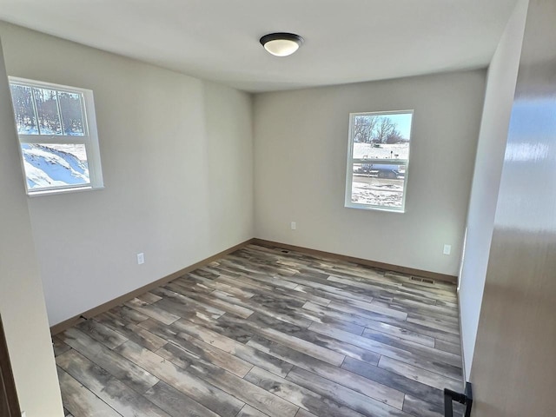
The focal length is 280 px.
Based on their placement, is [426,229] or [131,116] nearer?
[131,116]

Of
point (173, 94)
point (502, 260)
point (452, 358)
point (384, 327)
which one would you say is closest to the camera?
point (502, 260)

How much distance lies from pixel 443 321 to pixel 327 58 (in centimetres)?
269

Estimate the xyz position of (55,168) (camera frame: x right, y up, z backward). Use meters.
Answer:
(-1.88, 0.34, -2.33)

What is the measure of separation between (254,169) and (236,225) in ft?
3.15

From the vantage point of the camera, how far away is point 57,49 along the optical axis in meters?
2.19

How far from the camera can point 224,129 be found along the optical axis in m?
3.91

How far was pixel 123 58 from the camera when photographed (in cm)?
264

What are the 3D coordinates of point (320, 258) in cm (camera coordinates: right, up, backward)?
(63, -75, -413)

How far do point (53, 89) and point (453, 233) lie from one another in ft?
13.9

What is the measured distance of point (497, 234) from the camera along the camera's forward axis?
0.86 m

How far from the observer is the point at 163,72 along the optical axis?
3.01m

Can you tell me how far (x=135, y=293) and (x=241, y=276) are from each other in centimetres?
120

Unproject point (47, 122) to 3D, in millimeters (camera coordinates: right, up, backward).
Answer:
(-1868, 693, -2238)

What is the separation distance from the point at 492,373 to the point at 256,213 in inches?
162

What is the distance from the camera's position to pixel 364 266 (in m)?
3.82

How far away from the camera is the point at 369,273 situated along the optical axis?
11.8 ft

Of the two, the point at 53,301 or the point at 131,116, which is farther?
the point at 131,116

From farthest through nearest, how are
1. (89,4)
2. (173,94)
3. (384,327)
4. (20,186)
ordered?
(173,94) > (384,327) > (89,4) > (20,186)

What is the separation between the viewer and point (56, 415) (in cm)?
150

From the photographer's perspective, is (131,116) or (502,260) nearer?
(502,260)

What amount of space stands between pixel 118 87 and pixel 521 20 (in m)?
3.05

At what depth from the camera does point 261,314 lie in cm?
270
